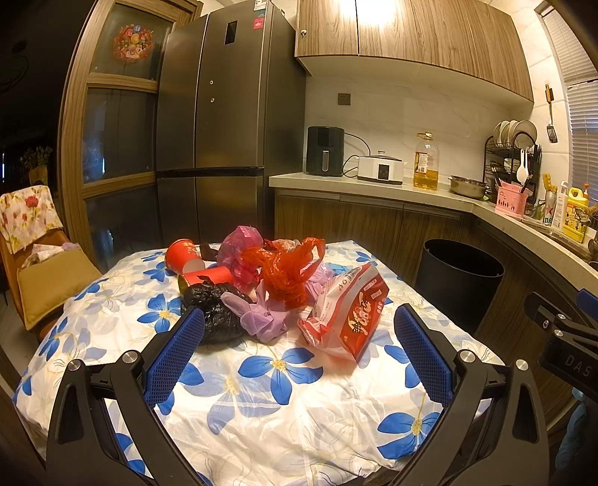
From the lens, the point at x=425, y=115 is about 120 centimetres away.
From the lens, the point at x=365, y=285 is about 34 centimetres away.
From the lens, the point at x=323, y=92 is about 136 centimetres away.
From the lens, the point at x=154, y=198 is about 125 centimetres away.
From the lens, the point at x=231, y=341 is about 29 centimetres away.
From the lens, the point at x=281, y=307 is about 33 centimetres away.
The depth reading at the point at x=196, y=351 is 26 centimetres.
